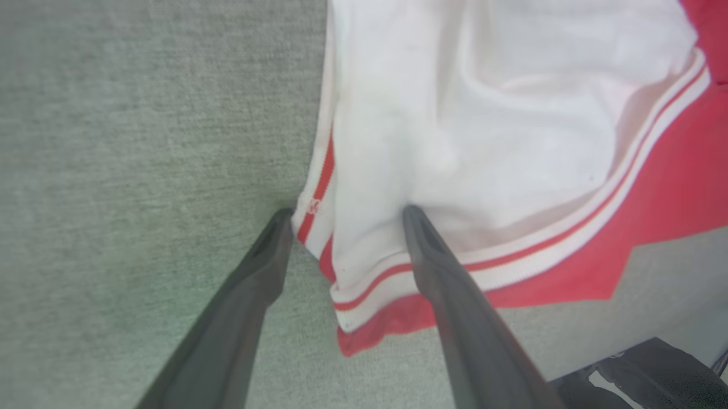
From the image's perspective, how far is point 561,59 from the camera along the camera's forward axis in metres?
0.104

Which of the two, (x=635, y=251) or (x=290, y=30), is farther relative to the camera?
(x=635, y=251)

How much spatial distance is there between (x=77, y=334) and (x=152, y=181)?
6.2 cm

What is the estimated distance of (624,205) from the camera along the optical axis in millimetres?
136

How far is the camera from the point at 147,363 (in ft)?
0.322

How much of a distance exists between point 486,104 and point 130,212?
12.3cm

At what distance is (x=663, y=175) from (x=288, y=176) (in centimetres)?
18.8

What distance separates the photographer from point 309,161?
3.61 inches

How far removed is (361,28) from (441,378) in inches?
6.49

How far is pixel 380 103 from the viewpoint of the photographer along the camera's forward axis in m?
0.092

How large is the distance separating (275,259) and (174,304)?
47mm

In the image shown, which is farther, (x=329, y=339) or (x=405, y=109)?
(x=329, y=339)

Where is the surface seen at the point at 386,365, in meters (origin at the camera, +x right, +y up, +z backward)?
(0.012, -0.081, -0.130)

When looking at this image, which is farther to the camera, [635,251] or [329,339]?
[635,251]

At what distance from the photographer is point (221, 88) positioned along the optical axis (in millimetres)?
80

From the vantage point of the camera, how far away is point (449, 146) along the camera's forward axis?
0.102m

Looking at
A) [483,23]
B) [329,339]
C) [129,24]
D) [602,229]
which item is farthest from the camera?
[602,229]

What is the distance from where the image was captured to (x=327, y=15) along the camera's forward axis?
0.269 feet

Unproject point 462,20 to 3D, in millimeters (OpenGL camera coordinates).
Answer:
(33, 58, -90)

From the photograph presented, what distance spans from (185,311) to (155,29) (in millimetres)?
89

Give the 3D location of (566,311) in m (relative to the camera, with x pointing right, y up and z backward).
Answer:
(0.120, -0.068, -0.159)

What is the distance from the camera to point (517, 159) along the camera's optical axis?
111 mm

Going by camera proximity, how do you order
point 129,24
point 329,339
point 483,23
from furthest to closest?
point 329,339 → point 483,23 → point 129,24
